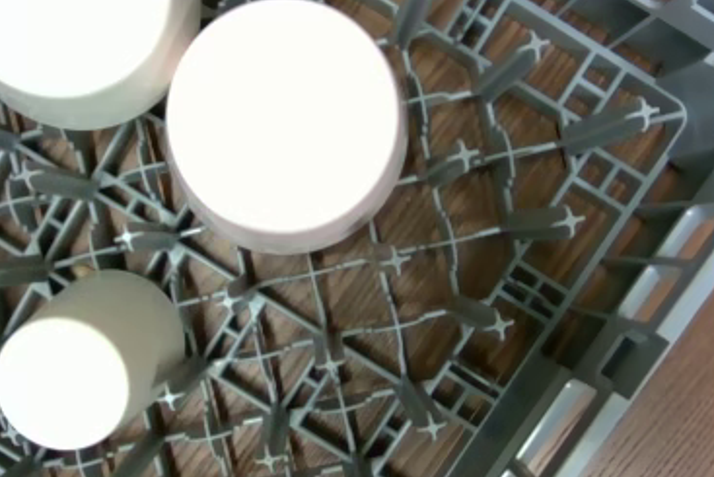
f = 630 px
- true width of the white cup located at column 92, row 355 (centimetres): 6
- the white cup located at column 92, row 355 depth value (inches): 10
